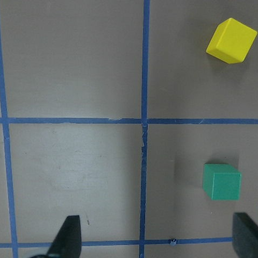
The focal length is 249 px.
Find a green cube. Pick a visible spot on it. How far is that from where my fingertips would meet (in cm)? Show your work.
Where the fingertips would meet: pixel (154, 219), depth ≈ 16.0 cm
Green cube: pixel (221, 182), depth ≈ 42.1 cm
Forward = object depth - fingertip depth = 42.1 - 16.0 = 26.1 cm
Right of the fingertips ≈ 13.3 cm
Down from the fingertips ≈ 3.3 cm
Total distance = √(forward² + right² + down²) = √(26.1² + 13.3² + 3.3²) = 29.5 cm
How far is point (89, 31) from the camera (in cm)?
40.9
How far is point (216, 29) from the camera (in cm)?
41.6
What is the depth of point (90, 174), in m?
0.456
